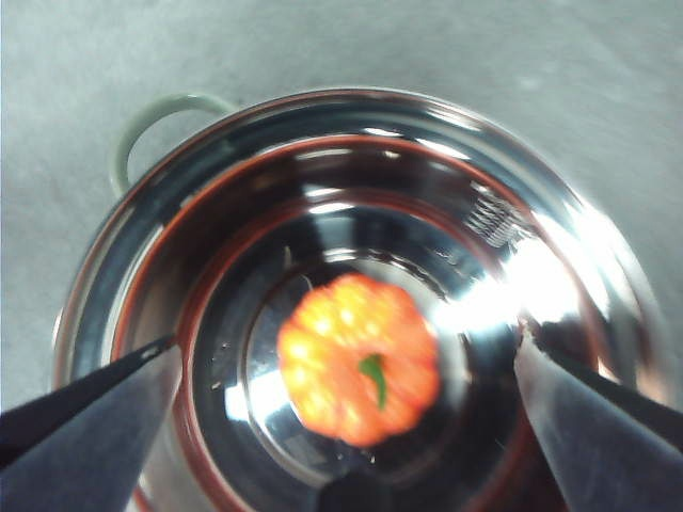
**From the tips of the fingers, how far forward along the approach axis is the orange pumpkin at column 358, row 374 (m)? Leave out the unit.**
0.062

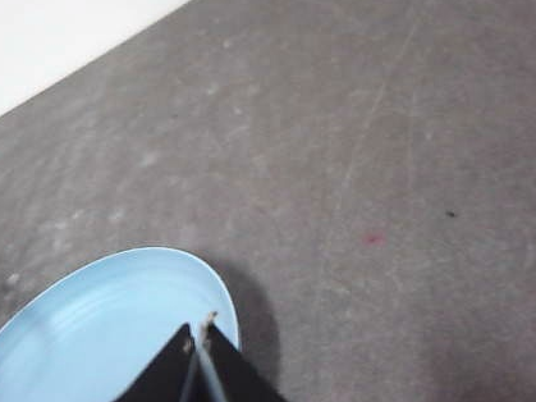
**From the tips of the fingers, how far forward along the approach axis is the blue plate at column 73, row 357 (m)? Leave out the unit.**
0.181

